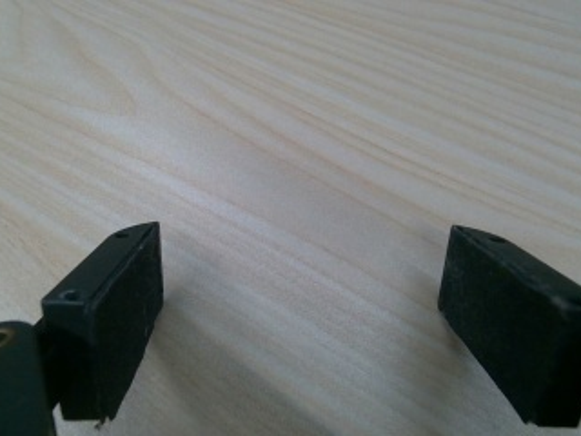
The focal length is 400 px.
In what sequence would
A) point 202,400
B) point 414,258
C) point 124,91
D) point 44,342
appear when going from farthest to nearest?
point 124,91 > point 414,258 > point 202,400 > point 44,342

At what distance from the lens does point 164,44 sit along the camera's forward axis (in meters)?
0.153

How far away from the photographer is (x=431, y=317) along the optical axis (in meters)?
0.107

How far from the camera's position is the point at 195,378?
0.095 m

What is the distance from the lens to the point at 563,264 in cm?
11.8

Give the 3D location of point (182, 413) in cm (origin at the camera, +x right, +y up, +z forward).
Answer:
(-2.6, -4.6, 9.1)

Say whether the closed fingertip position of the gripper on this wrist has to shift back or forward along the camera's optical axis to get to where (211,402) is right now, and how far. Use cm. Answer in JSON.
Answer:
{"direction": "back", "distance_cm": 2.0}

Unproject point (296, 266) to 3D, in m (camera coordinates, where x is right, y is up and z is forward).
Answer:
(0.002, -0.013, 0.112)

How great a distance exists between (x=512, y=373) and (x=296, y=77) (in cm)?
11.7

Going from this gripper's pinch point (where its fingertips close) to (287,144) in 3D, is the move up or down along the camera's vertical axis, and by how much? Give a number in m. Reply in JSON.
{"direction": "up", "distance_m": 0.031}

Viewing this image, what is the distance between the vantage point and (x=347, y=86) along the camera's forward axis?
0.486 feet

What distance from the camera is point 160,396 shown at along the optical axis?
93mm

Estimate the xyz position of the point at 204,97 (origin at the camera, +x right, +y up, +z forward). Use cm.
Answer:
(-3.1, 4.4, 14.1)

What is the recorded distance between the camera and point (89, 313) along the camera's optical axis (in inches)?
2.24

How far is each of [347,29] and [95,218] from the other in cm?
12.4

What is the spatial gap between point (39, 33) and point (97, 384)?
0.156 meters

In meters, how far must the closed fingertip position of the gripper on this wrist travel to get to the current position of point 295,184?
0.021

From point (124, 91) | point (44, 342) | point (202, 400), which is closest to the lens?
point (44, 342)

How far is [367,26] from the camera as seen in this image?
0.545 feet

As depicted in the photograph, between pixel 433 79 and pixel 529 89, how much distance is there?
35mm

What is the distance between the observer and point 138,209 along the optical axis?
0.117 m

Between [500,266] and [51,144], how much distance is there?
133mm

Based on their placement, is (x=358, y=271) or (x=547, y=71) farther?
(x=547, y=71)

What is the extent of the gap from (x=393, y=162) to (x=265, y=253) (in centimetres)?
5.3

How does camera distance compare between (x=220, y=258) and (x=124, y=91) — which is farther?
(x=124, y=91)

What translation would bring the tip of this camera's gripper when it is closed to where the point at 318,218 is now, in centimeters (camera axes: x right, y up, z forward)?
(0.8, 0.6, 0.7)

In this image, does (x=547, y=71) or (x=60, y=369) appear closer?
(x=60, y=369)
